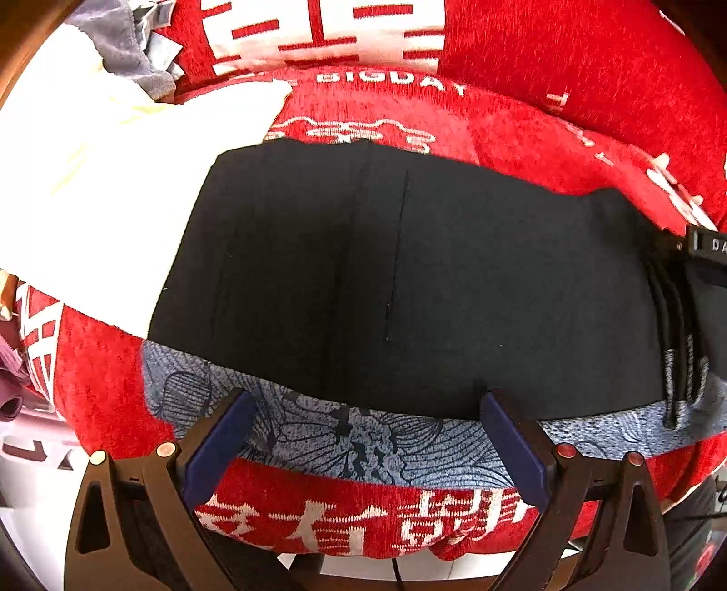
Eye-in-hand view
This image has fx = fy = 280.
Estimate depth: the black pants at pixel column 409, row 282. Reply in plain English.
Its depth is about 4.9 inches.

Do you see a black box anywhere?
no

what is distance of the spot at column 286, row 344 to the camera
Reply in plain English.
Close to 4.4 inches.

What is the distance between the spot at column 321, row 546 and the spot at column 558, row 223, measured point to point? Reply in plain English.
Around 9.8 inches.

